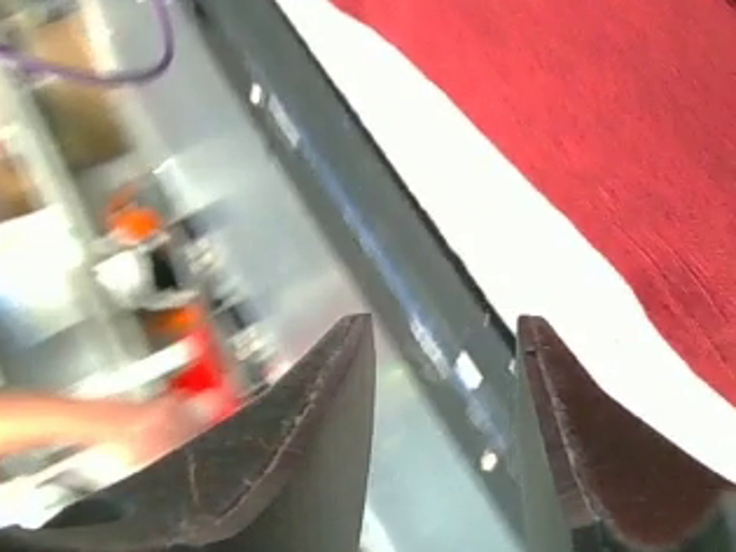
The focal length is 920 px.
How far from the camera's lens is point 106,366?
232.5 centimetres

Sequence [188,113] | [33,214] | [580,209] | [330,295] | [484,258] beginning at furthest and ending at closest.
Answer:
[33,214], [188,113], [330,295], [484,258], [580,209]

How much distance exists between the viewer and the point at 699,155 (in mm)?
198

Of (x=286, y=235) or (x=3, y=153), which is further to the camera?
(x=3, y=153)

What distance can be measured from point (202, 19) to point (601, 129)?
15.85 inches

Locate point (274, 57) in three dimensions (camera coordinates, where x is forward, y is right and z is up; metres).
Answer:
(0.476, -0.047, 0.113)

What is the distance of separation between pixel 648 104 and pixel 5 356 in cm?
242.5

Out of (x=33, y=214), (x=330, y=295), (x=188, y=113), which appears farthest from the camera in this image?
(x=33, y=214)

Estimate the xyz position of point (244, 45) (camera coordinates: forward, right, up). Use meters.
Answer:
(0.516, -0.068, 0.129)

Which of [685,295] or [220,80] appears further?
[220,80]

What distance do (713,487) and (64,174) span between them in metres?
2.66

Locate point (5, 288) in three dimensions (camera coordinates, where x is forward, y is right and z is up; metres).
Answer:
(2.306, -0.855, -0.026)

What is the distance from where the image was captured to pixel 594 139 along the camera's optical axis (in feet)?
0.77

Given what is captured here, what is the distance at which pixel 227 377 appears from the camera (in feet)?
3.47

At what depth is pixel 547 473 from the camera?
0.09m

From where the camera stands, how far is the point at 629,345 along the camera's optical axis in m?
0.27

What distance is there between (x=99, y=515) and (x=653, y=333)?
20.5 cm

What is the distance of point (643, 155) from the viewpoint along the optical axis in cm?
21.8

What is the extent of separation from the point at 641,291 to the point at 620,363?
0.174 feet

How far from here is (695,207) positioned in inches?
8.18

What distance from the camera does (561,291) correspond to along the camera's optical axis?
11.59 inches

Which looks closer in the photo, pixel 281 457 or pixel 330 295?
pixel 281 457

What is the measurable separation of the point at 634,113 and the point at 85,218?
243.2 cm
